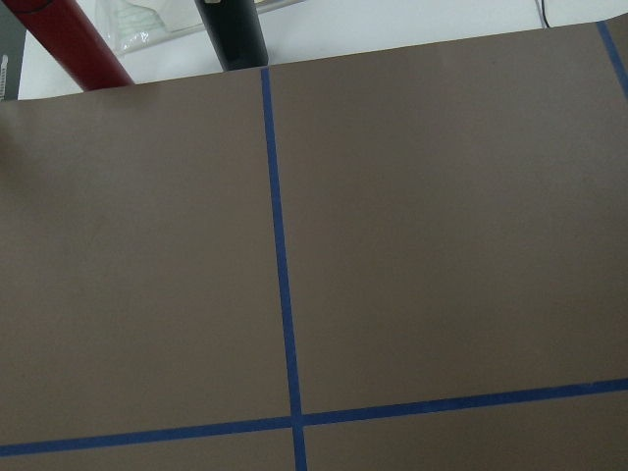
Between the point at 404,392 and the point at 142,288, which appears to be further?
the point at 142,288

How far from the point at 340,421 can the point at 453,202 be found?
24.3 centimetres

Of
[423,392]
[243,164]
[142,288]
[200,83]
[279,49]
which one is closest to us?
[423,392]

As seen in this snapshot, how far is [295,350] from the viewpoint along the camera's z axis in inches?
17.10

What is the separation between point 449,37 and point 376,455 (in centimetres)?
56.4

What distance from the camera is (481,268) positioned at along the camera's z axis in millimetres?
447

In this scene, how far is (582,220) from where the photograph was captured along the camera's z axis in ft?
1.495

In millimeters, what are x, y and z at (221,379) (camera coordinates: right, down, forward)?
(-88, 133, 431)

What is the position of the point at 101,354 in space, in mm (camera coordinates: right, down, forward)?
(-208, 114, 445)

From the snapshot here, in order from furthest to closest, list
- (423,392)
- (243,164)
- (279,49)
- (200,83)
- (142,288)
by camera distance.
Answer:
(279,49) → (200,83) → (243,164) → (142,288) → (423,392)

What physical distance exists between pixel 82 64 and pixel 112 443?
0.429 meters

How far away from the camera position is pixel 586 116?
0.493 metres

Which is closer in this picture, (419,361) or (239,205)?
(419,361)

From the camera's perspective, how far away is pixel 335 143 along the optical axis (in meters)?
0.501

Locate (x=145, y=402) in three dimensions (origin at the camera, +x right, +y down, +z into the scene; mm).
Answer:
(-158, 155, 428)

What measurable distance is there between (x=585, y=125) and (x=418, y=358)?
0.311 metres

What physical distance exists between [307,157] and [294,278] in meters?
0.135

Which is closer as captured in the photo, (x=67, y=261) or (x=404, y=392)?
(x=404, y=392)

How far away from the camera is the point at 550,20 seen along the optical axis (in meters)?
0.659

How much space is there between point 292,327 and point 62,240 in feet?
0.870

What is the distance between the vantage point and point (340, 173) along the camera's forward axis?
1.607 ft

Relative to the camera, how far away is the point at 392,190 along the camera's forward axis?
480mm

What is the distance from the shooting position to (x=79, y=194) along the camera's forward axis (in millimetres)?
501
